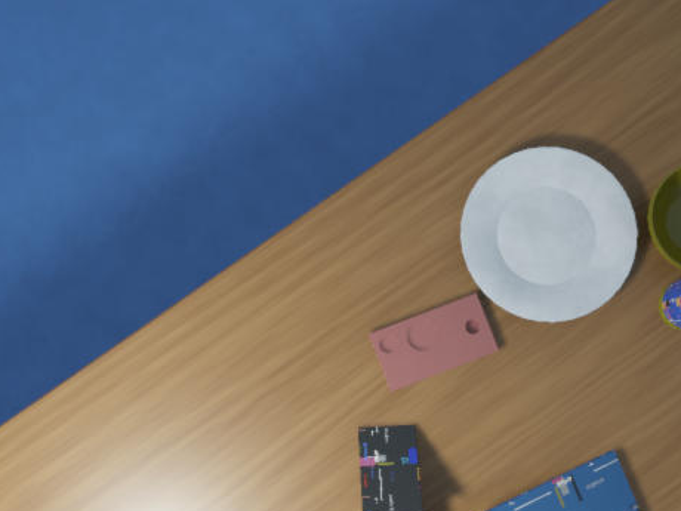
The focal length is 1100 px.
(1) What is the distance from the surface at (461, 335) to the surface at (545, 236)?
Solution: 13.8 cm
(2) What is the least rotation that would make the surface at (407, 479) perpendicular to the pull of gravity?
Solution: 33 degrees
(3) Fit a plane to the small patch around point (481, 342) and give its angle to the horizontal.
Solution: 1 degree
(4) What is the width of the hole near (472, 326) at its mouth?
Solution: 1.6 cm
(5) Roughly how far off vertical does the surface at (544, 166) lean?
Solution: 72 degrees
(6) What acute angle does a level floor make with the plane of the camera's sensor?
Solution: 7 degrees
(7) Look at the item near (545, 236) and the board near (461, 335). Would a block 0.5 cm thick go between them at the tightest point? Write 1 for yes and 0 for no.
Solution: 1
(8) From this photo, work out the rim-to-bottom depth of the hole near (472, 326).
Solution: 0.8 cm
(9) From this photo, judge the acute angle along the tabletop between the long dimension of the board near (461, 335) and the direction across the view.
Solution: 21 degrees
